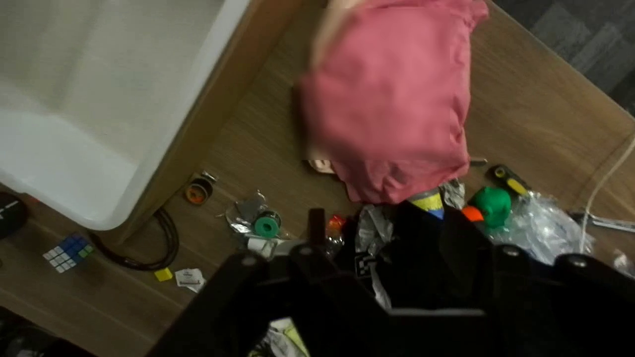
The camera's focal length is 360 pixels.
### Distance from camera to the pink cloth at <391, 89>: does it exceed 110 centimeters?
no

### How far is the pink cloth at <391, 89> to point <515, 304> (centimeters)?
Around 53.0 centimeters.

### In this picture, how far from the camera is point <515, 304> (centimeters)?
It's 9.0 centimeters away.

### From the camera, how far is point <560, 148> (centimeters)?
Maybe 64.4 centimeters.

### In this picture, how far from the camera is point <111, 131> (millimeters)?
Close to 427 millimeters.

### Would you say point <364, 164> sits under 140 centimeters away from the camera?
yes

